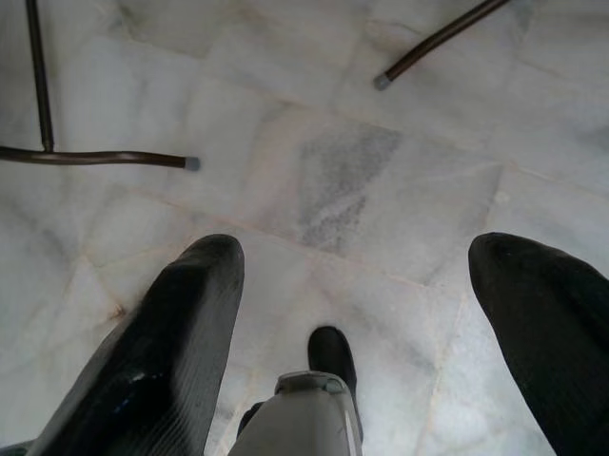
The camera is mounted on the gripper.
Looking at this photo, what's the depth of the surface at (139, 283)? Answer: 71.4cm
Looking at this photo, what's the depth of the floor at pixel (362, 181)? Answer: 69.5cm
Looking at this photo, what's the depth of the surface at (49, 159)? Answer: 62.8cm
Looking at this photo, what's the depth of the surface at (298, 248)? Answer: 68.5cm
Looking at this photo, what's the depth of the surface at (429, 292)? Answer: 64.4cm
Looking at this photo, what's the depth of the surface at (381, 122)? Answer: 71.4cm
